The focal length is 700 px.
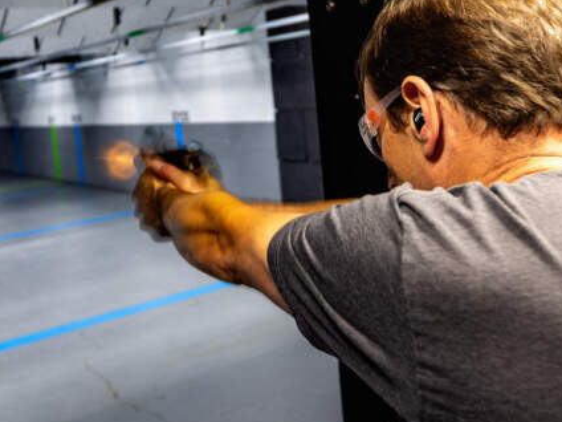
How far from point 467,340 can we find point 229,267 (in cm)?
42

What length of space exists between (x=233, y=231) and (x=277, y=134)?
718cm

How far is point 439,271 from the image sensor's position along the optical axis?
0.71 metres

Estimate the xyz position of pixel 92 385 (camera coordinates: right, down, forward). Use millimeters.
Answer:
(-1036, 952, 3703)

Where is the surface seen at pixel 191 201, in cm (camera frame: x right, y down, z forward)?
(-16, -2, 119)

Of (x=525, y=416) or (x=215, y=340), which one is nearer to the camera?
(x=525, y=416)

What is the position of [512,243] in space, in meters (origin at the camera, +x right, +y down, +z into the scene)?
(0.23, 0.03, 0.71)

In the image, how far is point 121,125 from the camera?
38.8 ft

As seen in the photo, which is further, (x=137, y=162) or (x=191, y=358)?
(x=191, y=358)

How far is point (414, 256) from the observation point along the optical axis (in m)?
0.73

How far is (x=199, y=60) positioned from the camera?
958 cm

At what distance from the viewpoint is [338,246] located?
0.79 meters

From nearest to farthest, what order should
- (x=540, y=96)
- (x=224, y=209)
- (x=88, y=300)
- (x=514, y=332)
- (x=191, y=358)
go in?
(x=514, y=332) < (x=540, y=96) < (x=224, y=209) < (x=191, y=358) < (x=88, y=300)

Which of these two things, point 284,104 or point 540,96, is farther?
point 284,104

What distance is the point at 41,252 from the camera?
7.16 metres

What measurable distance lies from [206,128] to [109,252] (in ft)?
10.3

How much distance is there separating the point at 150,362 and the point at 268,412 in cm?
97

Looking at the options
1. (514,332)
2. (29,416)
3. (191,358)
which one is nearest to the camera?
(514,332)

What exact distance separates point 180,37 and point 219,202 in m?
8.36

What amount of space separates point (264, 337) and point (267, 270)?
3.53 metres

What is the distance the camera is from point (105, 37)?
7.65 metres

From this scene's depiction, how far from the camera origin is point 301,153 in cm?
779

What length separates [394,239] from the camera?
29.5 inches
